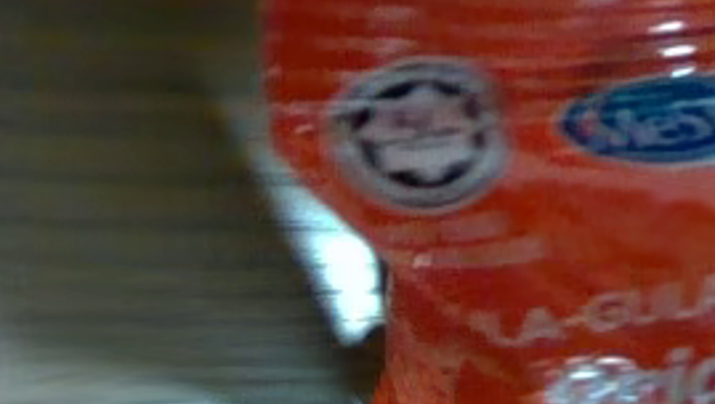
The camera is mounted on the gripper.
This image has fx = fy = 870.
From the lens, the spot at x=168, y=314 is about 9.4 centimetres away.
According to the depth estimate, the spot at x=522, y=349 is 7.5 centimetres from the camera.
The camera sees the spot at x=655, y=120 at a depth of 7.9 centimetres.
